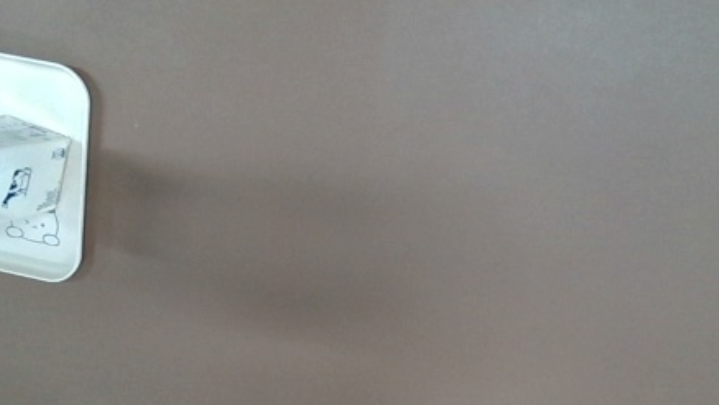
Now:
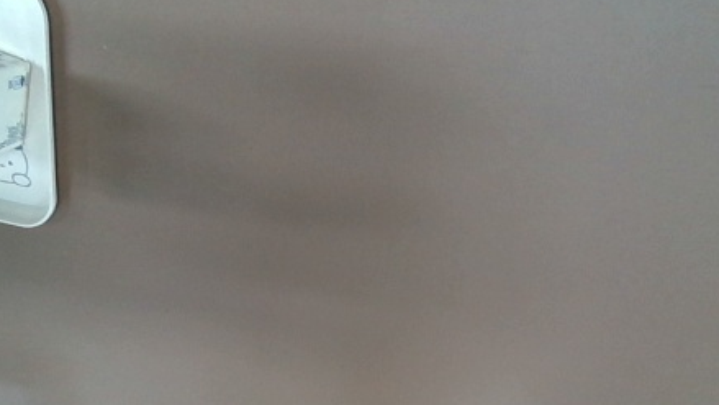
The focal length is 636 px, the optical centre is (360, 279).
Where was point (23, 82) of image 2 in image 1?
[63, 154]
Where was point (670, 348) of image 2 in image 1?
[629, 387]
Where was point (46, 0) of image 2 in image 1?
[90, 88]
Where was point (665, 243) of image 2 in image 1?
[617, 291]
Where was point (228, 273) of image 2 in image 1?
[233, 323]
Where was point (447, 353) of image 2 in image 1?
[431, 396]
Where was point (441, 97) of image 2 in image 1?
[421, 168]
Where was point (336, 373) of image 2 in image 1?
out of view
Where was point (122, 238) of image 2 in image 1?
[137, 293]
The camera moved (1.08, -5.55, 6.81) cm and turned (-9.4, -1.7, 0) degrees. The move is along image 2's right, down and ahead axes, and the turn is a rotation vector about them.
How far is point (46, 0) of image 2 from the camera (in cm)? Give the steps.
Same point in image 1: (90, 88)
Lens distortion: small
Corrected for the turn = (90, 88) rotated by (9.4, 1.7, 0) degrees = (95, -29)
Disparity in x = 95 - 46 = 49 px
Pixels from centre = 95 - 360 = -265 px
Depth = (focal length * move right - pixels from centre * move ahead) / disparity = (636 * 1.08 - (-265) * 6.81) / 49 = (686.88 - (-1804.65)) / 49 = 2491.53 / 49 = 50.8 cm
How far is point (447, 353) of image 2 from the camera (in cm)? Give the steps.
Same point in image 1: (431, 396)
Lens distortion: small
Corrected for the turn = (431, 396) rotated by (9.4, 1.7, 0) degrees = (449, 291)
Disparity in y = 291 - 353 = -62 px
Pixels from centre = 291 - 279 = 12 px
Depth = (focal length * move down - pixels from centre * move ahead) / disparity = (636 * (-5.55) - 12 * 6.81) / (-62) = (-3529.8 - 81.72) / (-62) = -3611.52 / (-62) = 58.3 cm
